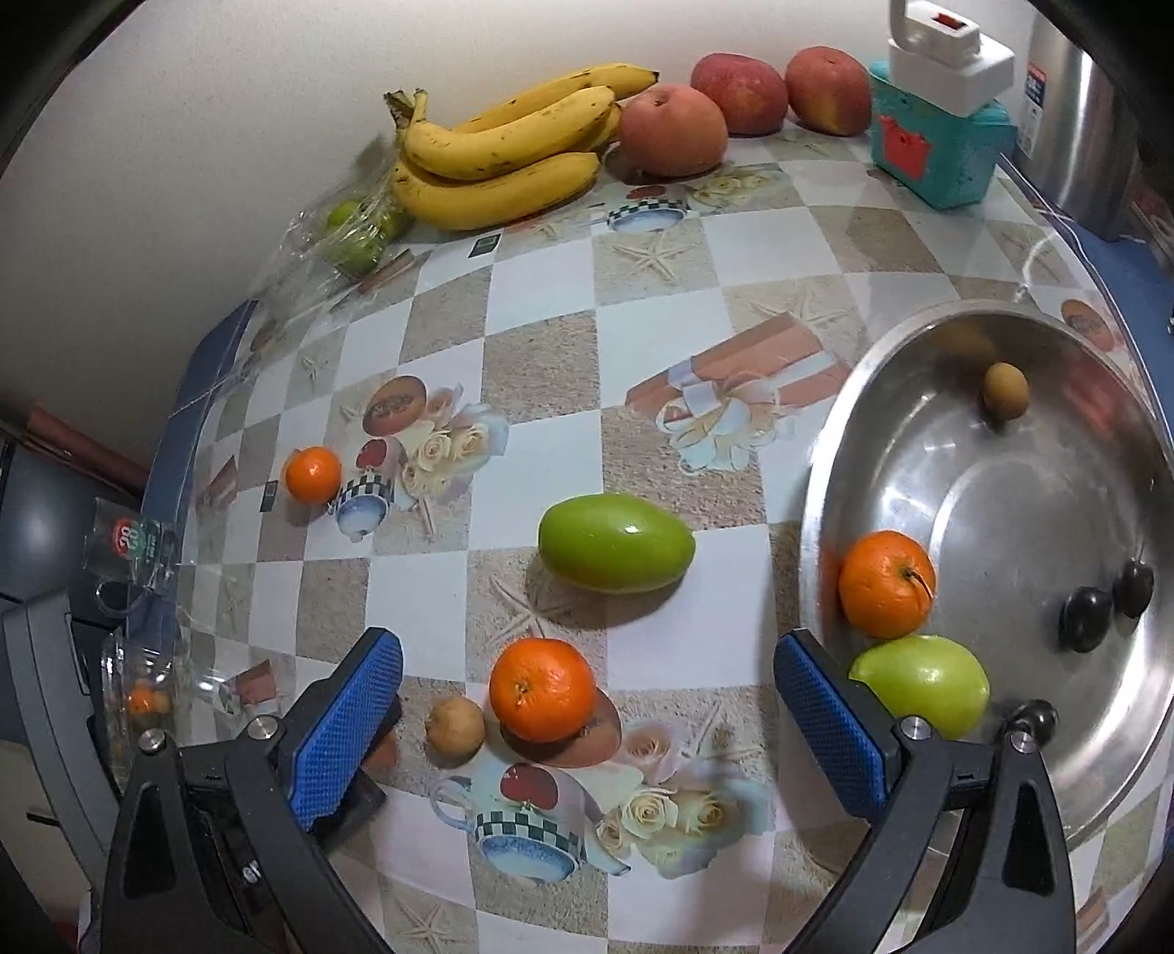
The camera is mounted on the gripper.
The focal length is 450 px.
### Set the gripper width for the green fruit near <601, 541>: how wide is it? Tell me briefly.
Just about 0.034 m.

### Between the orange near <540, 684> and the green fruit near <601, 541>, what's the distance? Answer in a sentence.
That's roughly 0.052 m.

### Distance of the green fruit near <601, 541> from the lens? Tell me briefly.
Maybe 0.149 m.

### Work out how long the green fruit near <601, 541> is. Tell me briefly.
0.055 m or so.

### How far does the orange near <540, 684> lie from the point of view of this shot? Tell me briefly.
About 0.142 m.

